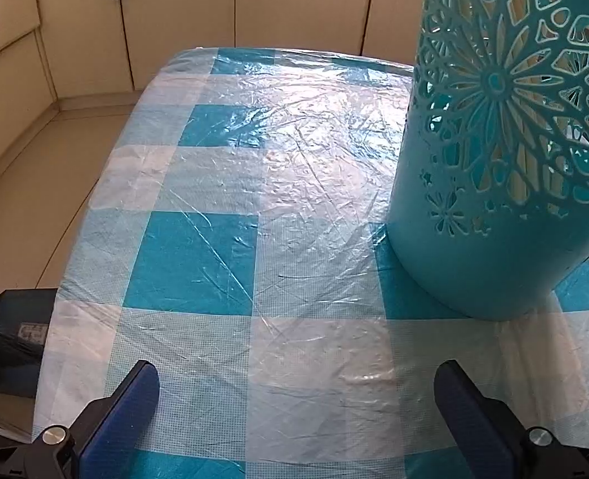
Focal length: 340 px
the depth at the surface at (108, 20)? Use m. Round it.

0.79 meters

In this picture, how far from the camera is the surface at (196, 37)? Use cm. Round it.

87 centimeters

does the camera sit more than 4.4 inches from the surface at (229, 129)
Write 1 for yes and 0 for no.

1

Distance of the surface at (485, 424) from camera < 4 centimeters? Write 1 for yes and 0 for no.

0

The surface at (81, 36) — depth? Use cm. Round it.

82 centimeters

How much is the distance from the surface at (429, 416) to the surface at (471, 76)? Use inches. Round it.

5 inches

